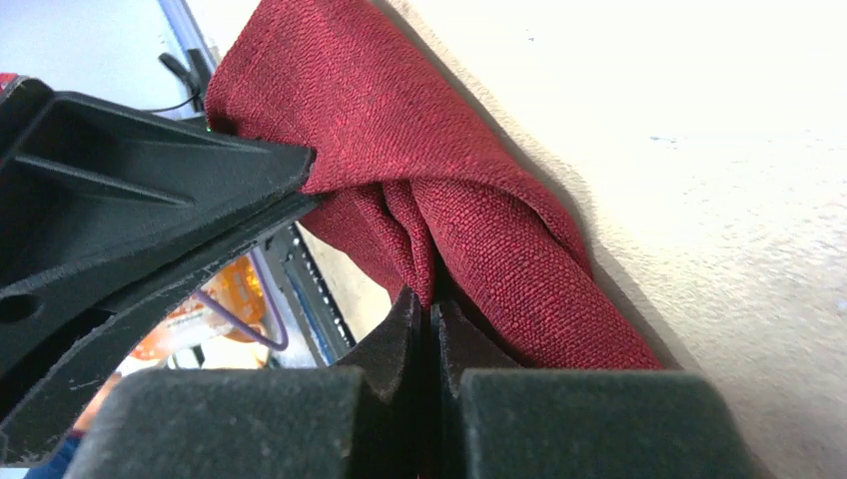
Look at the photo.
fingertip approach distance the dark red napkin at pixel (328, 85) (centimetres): 3
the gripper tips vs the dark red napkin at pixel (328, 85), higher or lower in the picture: lower
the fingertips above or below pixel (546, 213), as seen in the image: below
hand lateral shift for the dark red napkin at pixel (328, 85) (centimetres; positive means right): -3
